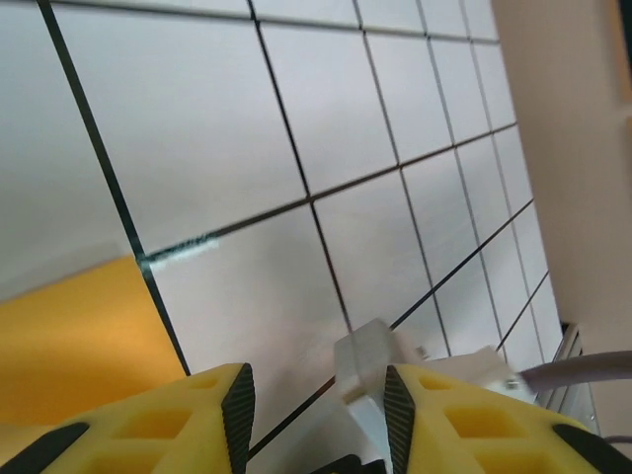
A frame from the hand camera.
Compute the depth of pixel (163,359) in camera coordinates.
(A) 154 millimetres (B) 82 millimetres
=> A
how far is it pixel (444,346) to pixel (484,331)
(A) 186 millimetres (B) 120 millimetres (C) 77 millimetres
=> C
Tell me the distance from the viewpoint to pixel (474,300).
(A) 523 millimetres (B) 1127 millimetres (C) 768 millimetres (D) 357 millimetres
=> D
